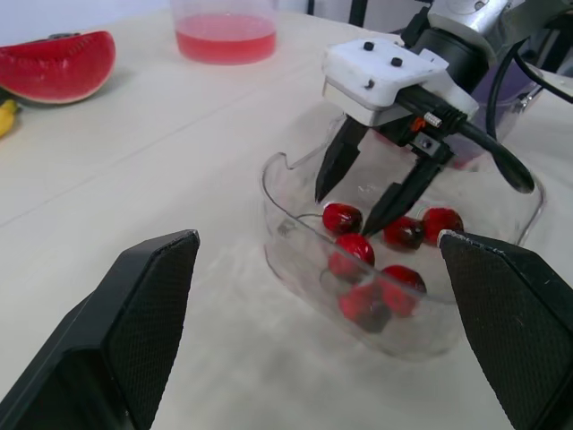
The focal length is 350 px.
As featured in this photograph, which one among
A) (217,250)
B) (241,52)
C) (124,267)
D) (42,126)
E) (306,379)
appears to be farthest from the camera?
(241,52)

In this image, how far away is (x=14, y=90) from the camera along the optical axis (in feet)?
1.24

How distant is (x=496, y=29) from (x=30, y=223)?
34.0 cm

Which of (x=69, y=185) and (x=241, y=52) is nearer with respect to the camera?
(x=69, y=185)

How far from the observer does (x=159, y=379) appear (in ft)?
0.24

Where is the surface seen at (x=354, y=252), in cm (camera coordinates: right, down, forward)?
(4.3, 2.4, 22.7)

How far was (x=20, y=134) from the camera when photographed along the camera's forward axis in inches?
14.27

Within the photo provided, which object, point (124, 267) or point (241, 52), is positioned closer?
point (124, 267)

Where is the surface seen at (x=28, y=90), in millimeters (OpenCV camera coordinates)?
(-283, -136, 382)

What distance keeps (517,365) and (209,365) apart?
164mm

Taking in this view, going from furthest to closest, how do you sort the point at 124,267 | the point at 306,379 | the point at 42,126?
1. the point at 42,126
2. the point at 306,379
3. the point at 124,267

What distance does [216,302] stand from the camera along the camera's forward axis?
226mm

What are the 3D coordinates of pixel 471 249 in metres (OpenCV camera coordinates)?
(0.045, 0.008, 0.085)

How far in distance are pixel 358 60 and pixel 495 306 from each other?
5.34 inches

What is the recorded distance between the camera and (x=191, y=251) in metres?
0.09

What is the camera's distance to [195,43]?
1.682 feet

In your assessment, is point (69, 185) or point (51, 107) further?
point (51, 107)

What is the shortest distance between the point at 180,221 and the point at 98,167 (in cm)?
11.6

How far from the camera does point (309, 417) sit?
0.18 metres

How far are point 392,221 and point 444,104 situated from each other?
9.5cm

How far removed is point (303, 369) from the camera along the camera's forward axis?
197 millimetres

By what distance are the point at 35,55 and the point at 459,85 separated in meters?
0.42

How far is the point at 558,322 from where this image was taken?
5.9 centimetres
